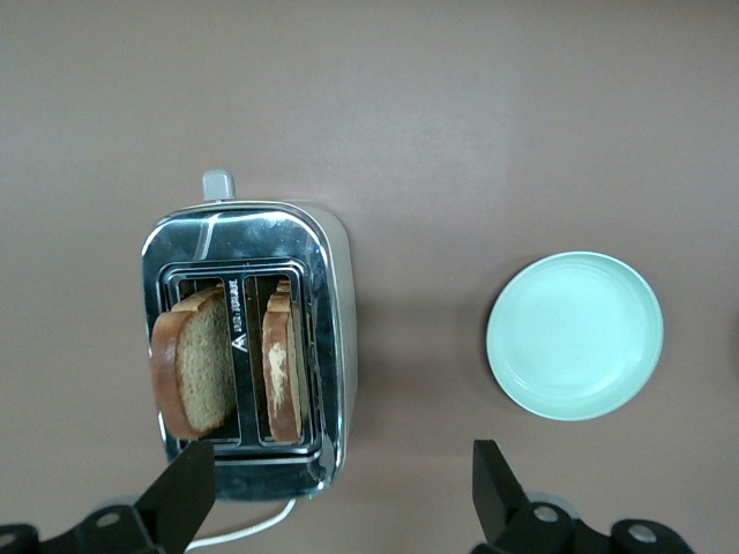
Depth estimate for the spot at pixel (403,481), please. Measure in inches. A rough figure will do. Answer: 22 in.
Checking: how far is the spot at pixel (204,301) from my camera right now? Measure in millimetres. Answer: 345 mm.
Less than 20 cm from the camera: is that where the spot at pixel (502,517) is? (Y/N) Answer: Y.
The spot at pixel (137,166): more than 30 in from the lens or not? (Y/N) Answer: N.
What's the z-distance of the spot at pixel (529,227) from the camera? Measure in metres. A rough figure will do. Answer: 0.51 m.
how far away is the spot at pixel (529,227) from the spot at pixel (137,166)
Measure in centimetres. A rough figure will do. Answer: 45 cm.
